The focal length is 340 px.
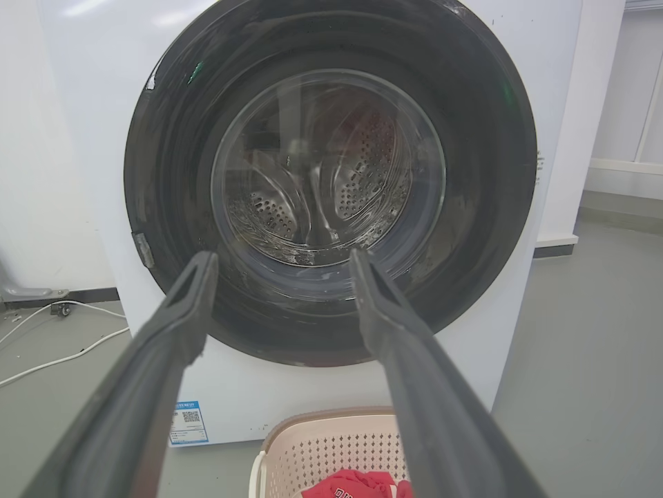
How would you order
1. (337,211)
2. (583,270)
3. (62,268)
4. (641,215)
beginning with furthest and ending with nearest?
(641,215)
(583,270)
(62,268)
(337,211)

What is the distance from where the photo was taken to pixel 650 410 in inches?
28.51

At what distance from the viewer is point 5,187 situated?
877 millimetres

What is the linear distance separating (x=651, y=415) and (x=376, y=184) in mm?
736

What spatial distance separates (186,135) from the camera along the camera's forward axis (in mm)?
370

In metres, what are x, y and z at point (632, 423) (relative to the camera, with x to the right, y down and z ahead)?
(0.577, 0.336, 0.700)

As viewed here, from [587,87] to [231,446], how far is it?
1.356 metres

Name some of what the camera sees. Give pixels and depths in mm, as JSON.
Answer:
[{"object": "door", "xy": [175, 187], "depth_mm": 392}]

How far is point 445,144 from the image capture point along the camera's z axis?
0.430 m

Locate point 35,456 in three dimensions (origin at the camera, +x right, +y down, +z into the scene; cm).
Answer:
(-58.3, 41.3, 59.6)

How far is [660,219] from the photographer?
1475 millimetres

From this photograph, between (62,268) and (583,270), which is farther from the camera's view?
(583,270)

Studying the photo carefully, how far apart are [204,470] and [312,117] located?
0.627m

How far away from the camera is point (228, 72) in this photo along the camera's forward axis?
34.9 cm

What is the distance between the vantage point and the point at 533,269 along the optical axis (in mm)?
1219

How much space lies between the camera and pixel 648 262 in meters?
1.234

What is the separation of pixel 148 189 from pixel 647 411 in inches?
39.04

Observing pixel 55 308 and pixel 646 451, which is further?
pixel 55 308
